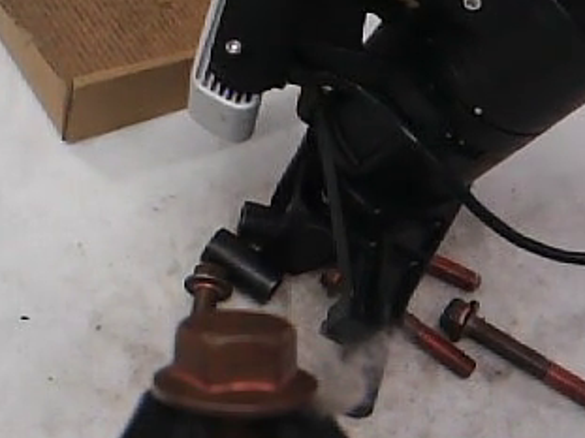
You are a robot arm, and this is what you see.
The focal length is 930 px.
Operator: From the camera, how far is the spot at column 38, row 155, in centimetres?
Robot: The spot at column 38, row 155 sits about 41.0 centimetres away.
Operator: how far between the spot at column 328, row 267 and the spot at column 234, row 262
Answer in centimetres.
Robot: Roughly 4.4 centimetres.
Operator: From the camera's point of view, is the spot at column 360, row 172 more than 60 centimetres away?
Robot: No.
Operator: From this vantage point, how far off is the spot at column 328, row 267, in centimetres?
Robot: Somewhere near 40.6 centimetres.
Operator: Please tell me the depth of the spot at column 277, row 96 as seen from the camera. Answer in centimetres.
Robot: The spot at column 277, row 96 sits about 47.1 centimetres away.
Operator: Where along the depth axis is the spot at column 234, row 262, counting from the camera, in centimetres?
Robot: The spot at column 234, row 262 sits about 38.7 centimetres away.
